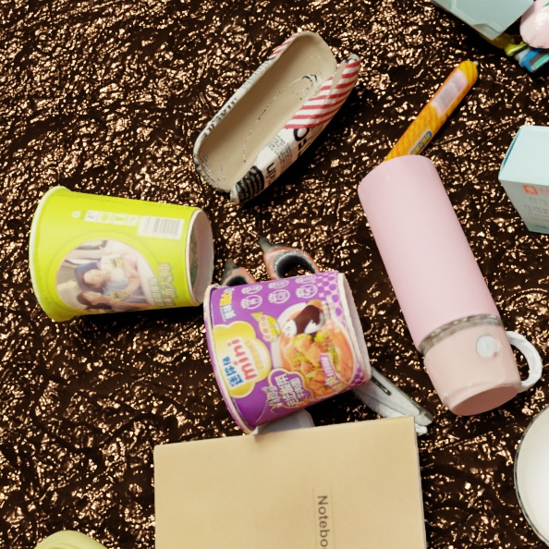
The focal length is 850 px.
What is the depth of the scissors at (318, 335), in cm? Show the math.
Opposite edges: (229, 413), (431, 414)
Actual size across the view ≈ 15.9 cm
Size in the image = √((431 - 229)² + (414 - 413)²) = 202 px
Distance from the camera = focal length · actual size / size in the image = 850 · 15.9 / 202 = 66.9 cm
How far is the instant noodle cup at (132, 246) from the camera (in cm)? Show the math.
Opposite edges: (29, 254), (213, 254)
Actual size across the view ≈ 15.0 cm
Size in the image = 213 - 29 = 184 px
Distance from the camera = focal length · actual size / size in the image = 850 · 15.0 / 184 = 69.3 cm
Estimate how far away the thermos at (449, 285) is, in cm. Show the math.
Opposite edges: (374, 168), (505, 403)
Actual size across the view ≈ 20.2 cm
Size in the image = √((505 - 374)² + (403 - 168)²) = 269 px
Distance from the camera = focal length · actual size / size in the image = 850 · 20.2 / 269 = 63.8 cm
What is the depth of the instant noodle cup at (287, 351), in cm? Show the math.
Opposite edges: (211, 364), (361, 326)
Actual size across the view ≈ 11.1 cm
Size in the image = √((361 - 211)² + (364 - 326)²) = 155 px
Distance from the camera = focal length · actual size / size in the image = 850 · 11.1 / 155 = 60.9 cm
